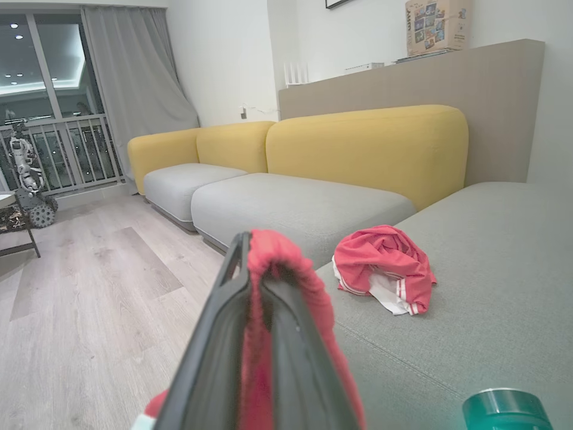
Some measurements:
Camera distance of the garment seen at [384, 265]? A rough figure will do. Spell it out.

fifty-five centimetres

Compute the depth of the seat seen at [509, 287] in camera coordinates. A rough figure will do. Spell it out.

fifty-six centimetres

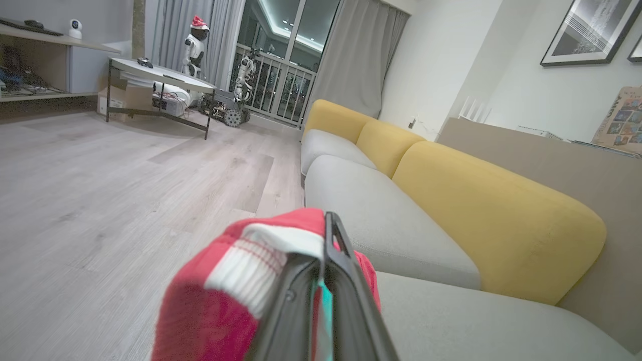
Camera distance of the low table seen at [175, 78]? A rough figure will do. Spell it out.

one hundred ninety-one centimetres

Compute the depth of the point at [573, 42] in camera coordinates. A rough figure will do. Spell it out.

one hundred forty-nine centimetres

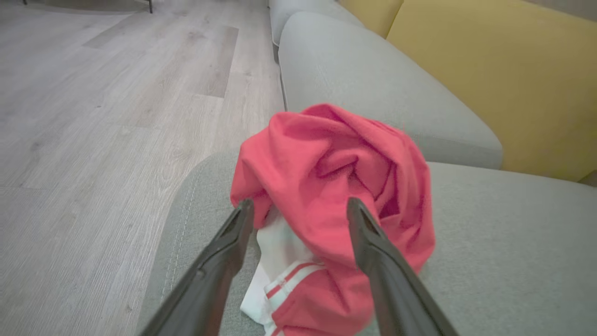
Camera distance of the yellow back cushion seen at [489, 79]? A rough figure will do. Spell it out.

seventy-five centimetres

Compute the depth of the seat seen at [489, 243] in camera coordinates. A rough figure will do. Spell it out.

thirty-one centimetres

